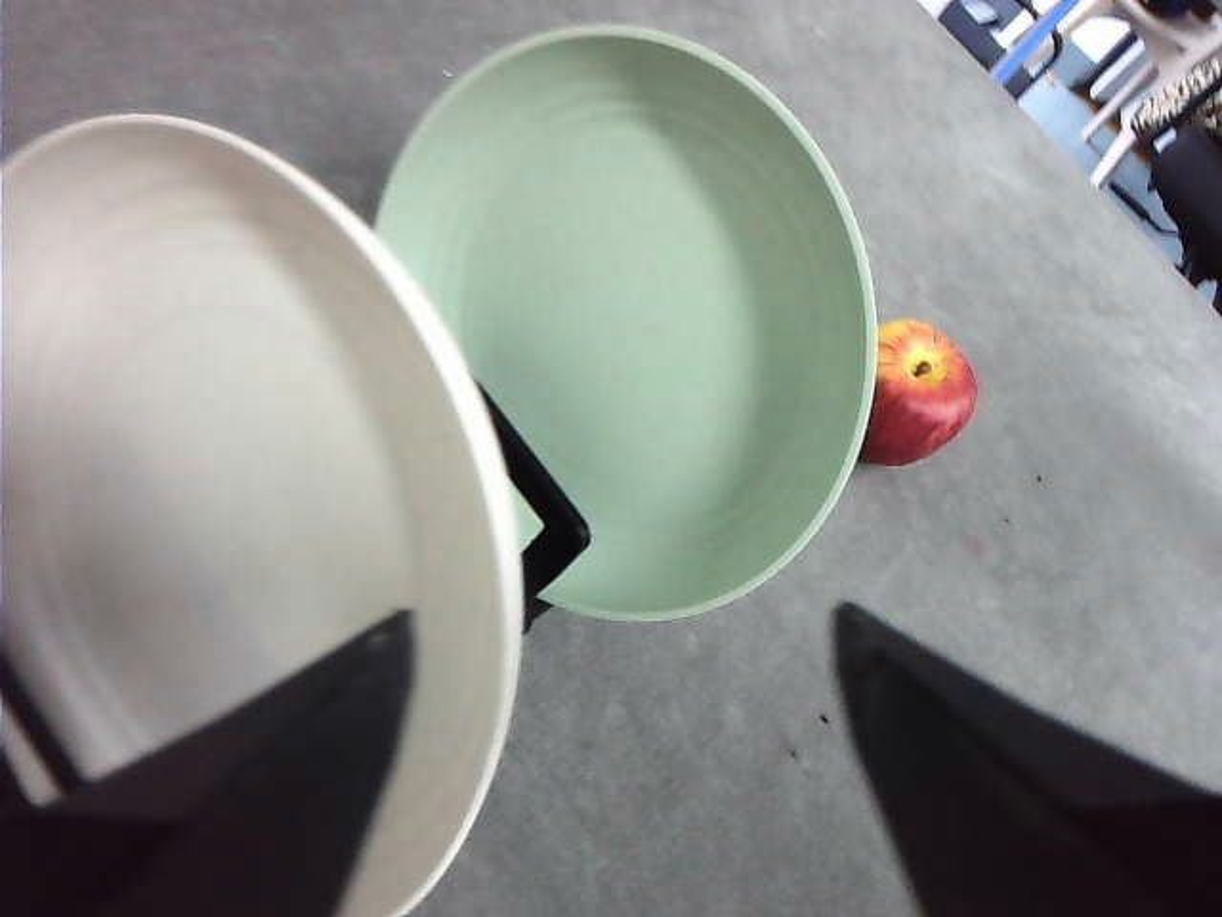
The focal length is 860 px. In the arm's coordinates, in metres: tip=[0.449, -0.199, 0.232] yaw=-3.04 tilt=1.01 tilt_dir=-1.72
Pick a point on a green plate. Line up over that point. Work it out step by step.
Green plate: at (631, 308)
Going straight down, the gripper lands at: (388, 893)
Offset right in the image ≈ 0.038 m
Offset up in the image ≈ 0.170 m
Image right, in the arm's axes = (cos(yaw), sin(yaw)) = (cos(-3.04), sin(-3.04)) = (-0.995, -0.101)
Image up, in the arm's axes = (-sin(yaw), cos(yaw)) = (0.101, -0.995)
Move = offset right · image right + offset up · image up = 0.038 · (-0.995, -0.101) + 0.170 · (0.101, -0.995) = (-0.021, -0.173) m
Target = tip + move = (0.449, -0.199) + (-0.021, -0.173) = (0.428, -0.372) m
Length of the move = √((-0.021)² + (-0.173)²) = 0.174 m
Already lined up (within 0.02 m)? 0.174 ≥ 0.02, so no
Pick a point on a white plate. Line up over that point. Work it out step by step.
White plate: at (212, 480)
Going straight down, the gripper lands at: (388, 893)
Offset right in the image ≈ -0.074 m
Offset up in the image ≈ 0.080 m
Image right, in the arm's axes = (cos(yaw), sin(yaw)) = (cos(-3.04), sin(-3.04)) = (-0.995, -0.101)
Image up, in the arm's axes = (-sin(yaw), cos(yaw)) = (0.101, -0.995)
Move = offset right · image right + offset up · image up = -0.074 · (-0.995, -0.101) + 0.080 · (0.101, -0.995) = (0.082, -0.072) m
Target = tip + move = (0.449, -0.199) + (0.082, -0.072) = (0.531, -0.271) m
Length of the move = √(0.082² + (-0.072)²) = 0.109 m
Already lined up (within 0.02 m)? 0.109 ≥ 0.02, so no
